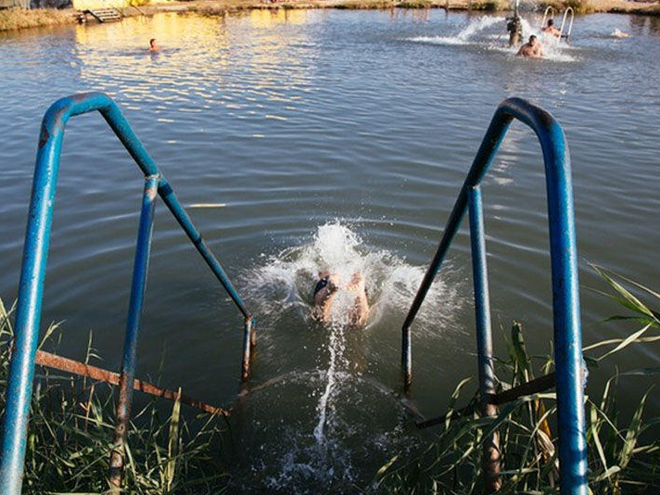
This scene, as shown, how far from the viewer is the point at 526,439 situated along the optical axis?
327 cm

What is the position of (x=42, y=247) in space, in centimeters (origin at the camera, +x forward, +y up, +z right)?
(159, 0, -81)

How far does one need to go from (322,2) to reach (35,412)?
4438cm

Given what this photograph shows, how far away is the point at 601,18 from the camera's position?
105 ft

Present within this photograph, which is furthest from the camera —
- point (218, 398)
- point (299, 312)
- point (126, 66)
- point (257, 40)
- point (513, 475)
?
point (257, 40)

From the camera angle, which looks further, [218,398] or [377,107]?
[377,107]

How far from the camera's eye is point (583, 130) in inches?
431

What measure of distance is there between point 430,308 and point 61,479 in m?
3.81

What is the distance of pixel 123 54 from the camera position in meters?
20.1

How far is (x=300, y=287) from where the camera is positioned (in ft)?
19.2

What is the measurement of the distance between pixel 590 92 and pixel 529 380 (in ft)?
45.0

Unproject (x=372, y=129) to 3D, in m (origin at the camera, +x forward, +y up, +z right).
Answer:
(11.05, 2.24, 0.79)

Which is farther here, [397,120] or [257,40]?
[257,40]

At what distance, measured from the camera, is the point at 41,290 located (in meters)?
1.61

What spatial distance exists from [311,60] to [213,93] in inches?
230

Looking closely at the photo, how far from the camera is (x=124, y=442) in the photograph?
7.46 ft

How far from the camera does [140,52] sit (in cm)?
2047

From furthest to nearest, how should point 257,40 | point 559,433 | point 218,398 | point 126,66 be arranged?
point 257,40 → point 126,66 → point 218,398 → point 559,433

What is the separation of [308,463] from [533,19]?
3277cm

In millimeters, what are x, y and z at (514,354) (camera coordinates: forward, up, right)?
(2440, -432, 745)

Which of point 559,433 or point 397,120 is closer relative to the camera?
point 559,433

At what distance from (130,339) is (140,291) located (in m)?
0.21

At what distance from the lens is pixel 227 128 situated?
1107 centimetres
